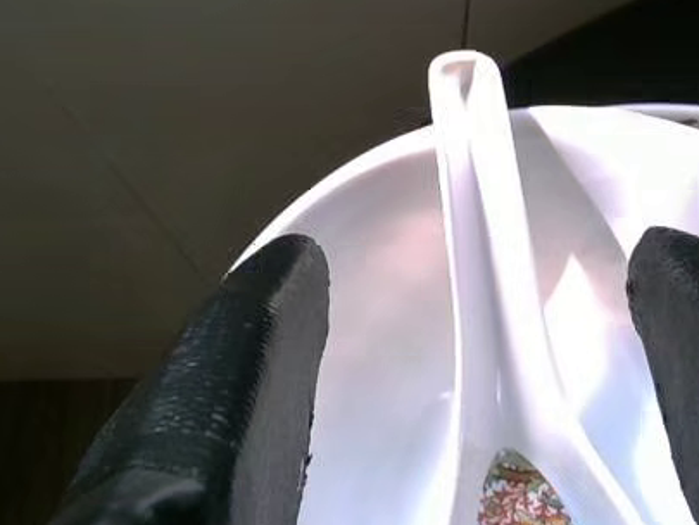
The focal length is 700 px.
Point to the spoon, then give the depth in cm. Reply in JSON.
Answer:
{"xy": [492, 373], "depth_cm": 13.9}

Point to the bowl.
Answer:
[387, 322]

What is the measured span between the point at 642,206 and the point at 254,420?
10.7 cm

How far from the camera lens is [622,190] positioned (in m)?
0.144

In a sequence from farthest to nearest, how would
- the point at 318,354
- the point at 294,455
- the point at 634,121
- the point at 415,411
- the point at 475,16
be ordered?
the point at 475,16 > the point at 415,411 > the point at 634,121 > the point at 318,354 > the point at 294,455

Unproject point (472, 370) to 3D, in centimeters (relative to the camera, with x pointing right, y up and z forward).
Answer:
(2.4, -2.1, 14.0)

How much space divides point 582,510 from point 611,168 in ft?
0.223

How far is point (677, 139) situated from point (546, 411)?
0.196 feet

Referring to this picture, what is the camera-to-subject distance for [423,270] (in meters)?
0.166

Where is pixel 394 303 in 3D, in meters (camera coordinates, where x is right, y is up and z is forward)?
(0.011, -0.009, 0.167)

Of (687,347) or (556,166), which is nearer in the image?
(687,347)

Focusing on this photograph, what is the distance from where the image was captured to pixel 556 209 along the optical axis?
153 millimetres

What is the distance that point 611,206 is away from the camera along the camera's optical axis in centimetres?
14.7

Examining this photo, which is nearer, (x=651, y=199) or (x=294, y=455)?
(x=294, y=455)

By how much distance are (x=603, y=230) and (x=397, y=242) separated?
4.6 centimetres

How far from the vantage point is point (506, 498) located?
0.457 feet

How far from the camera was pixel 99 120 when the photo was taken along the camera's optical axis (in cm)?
36.6

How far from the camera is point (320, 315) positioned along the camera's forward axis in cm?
10.5

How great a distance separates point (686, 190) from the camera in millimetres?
136
